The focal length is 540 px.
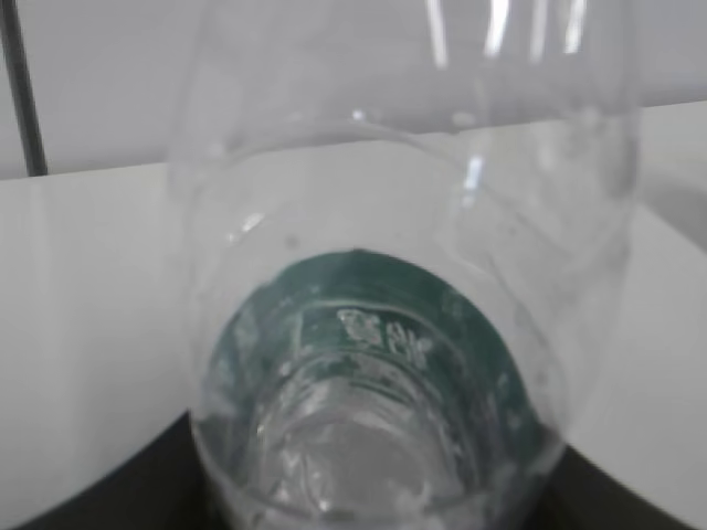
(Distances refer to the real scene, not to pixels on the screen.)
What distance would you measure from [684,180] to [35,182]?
39.8cm

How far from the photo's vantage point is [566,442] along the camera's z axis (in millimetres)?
186

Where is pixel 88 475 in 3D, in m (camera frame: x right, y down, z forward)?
(-0.072, 0.063, 0.150)

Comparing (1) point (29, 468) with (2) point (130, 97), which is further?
(2) point (130, 97)

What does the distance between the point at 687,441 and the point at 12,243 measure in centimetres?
26.4

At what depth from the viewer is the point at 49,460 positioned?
0.151 meters

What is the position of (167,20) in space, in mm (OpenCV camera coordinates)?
(-85, -103, 249)

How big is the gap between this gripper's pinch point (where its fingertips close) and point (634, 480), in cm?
11.5

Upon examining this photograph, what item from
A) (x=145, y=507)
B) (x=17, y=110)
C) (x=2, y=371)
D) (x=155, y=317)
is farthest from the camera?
(x=17, y=110)

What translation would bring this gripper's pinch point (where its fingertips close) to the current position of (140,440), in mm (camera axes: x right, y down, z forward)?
(-65, 25, 40)

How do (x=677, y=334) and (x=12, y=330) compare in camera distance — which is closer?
(x=12, y=330)

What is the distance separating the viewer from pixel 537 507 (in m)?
0.075

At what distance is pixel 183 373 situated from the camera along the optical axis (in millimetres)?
182

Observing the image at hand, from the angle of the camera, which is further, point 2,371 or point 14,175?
point 14,175

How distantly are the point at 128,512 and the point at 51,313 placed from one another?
149 millimetres

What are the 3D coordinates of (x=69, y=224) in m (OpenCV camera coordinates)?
(-0.120, -0.009, 0.232)

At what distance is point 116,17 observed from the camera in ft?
0.777

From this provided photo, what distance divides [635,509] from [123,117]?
26.4 centimetres

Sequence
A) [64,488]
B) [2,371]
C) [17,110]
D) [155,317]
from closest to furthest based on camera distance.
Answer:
[64,488], [2,371], [155,317], [17,110]

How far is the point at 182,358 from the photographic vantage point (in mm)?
187

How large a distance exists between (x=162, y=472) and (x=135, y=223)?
0.598 ft

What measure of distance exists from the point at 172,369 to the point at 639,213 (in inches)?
11.11

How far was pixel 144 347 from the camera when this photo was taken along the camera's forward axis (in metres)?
0.188

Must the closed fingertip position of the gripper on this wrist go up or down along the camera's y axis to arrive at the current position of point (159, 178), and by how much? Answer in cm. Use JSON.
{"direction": "up", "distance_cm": 6.6}

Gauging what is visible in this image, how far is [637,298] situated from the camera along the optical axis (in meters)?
0.260

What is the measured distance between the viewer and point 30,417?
160mm

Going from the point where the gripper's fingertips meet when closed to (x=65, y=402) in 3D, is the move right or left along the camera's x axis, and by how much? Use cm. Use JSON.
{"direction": "left", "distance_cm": 9.0}
